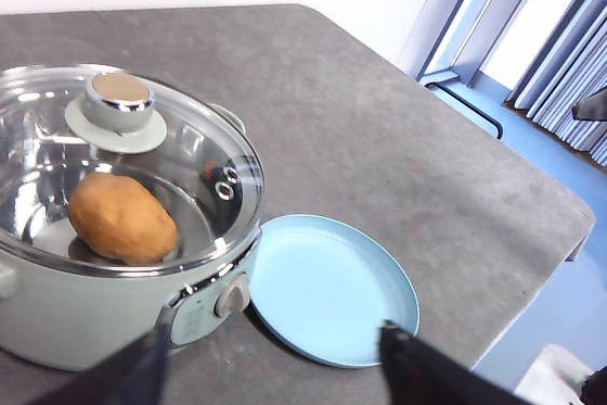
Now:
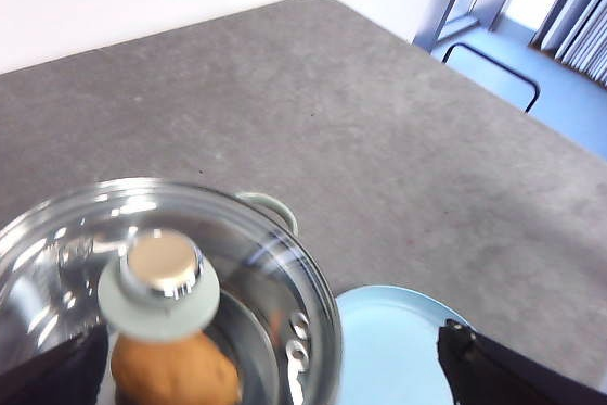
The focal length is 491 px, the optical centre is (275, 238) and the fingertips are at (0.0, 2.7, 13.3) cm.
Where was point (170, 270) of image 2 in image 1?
[126, 97]
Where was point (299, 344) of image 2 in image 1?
[226, 185]
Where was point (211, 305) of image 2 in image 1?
[155, 141]
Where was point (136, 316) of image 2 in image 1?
[93, 130]
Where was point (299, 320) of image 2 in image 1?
[228, 172]
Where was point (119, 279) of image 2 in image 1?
[84, 102]
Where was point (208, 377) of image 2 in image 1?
[150, 218]
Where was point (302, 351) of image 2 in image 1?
[229, 188]
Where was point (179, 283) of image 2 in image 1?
[132, 104]
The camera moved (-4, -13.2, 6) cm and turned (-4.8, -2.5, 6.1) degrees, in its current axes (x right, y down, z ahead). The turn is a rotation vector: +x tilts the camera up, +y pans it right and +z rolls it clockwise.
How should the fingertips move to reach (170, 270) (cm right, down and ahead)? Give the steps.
In image 1: (126, 97)
Lens distortion: small
Without the rotation = (126, 97) rotated by (4.8, 2.5, -6.1) degrees = (129, 69)
Parallax in y = 69 − 270 = -201 px
Pixels from centre = 69 − 238 = -169 px
Depth = (focal length × move down − pixels from centre × move ahead) / parallax = (491 × (-13.2) − (-169) × 6) / (-201) = (-6481.2 − (-1014)) / (-201) = -5467.2 / (-201) = 27.2 cm
Right of the camera = (x − centre x) × depth / focal length = (170 − 275) × 27.2 / 491 = -5.8 cm
Down from the camera = (y − centre y) × depth / focal length = (270 − 238) × 27.2 / 491 = 1.8 cm
Offset = (right, down, depth) − fingertips = (-5.8, 1.8, 27.2) − (0.0, 2.7, 13.3) = (-5.8, -0.9, 13.9) cm
Between the fingers? no
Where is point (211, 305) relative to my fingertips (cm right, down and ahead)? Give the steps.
In image 1: (155, 141)
Lens distortion: small
Without the rotation = (155, 141) rotated by (4.8, 2.5, -6.1) degrees = (164, 111)
Parallax in y = 111 − 305 = -194 px
Pixels from centre = 111 − 238 = -127 px
Depth = (focal length × move down − pixels from centre × move ahead) / parallax = (491 × (-13.2) − (-127) × 6) / (-194) = (-6481.2 − (-762)) / (-194) = -5719.2 / (-194) = 29.5 cm
Right of the camera = (x − centre x) × depth / focal length = (211 − 275) × 29.5 / 491 = -3.8 cm
Down from the camera = (y − centre y) × depth / focal length = (305 − 238) × 29.5 / 491 = 4.0 cm
Offset = (right, down, depth) − fingertips = (-3.8, 4.0, 29.5) − (0.0, 2.7, 13.3) = (-3.8, 1.3, 16.2) cm
Between the fingers? no
